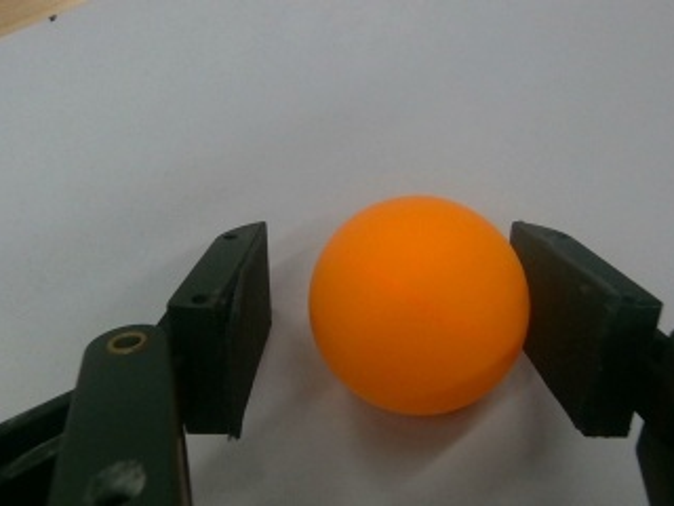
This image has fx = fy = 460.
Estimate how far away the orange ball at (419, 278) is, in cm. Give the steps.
Physical span ≈ 3.8 cm
Endpoints: (419, 197), (419, 414)
Apparent span = 414 - 197 = 217 px
Distance = focal length * physical span / apparent span = 460 * 3.8 / 217 = 8.1 cm
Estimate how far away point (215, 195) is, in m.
0.124
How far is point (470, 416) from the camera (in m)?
0.096
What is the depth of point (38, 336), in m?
0.106
